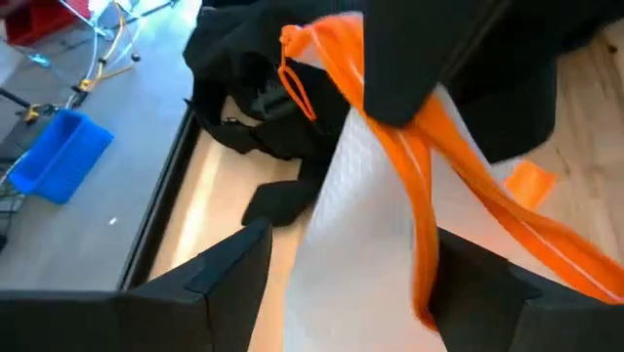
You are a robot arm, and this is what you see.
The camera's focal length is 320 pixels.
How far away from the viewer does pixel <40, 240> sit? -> approx. 196.6 cm
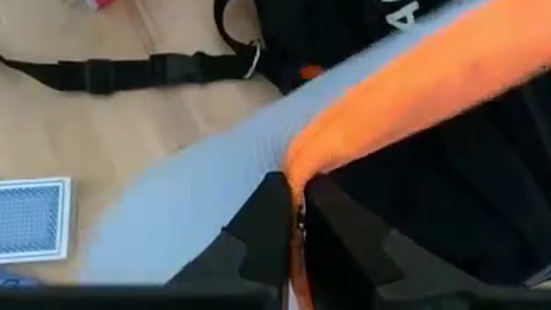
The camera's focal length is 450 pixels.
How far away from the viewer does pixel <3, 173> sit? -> approx. 37.8 cm
